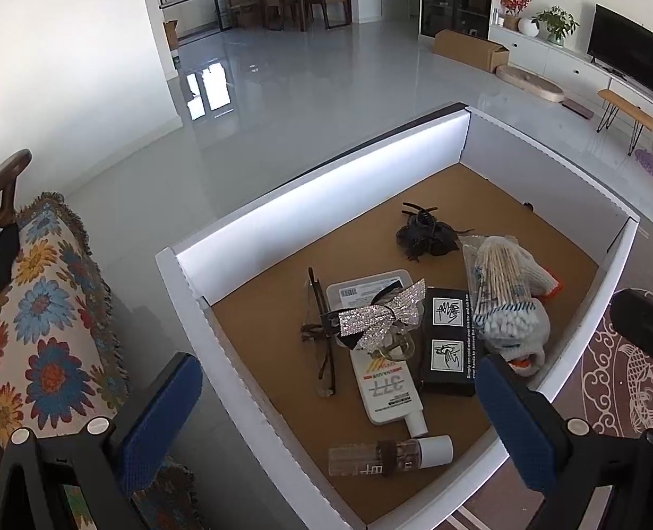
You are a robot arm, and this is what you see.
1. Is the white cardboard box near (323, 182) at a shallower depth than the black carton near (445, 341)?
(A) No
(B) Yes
A
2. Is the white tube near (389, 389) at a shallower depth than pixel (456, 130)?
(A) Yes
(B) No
A
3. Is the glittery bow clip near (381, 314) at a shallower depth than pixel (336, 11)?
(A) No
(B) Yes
B
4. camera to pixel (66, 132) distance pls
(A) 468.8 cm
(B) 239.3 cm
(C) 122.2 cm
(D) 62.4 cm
C
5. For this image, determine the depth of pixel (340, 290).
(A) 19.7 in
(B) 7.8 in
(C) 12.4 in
C
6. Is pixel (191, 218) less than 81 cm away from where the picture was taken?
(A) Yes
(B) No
B
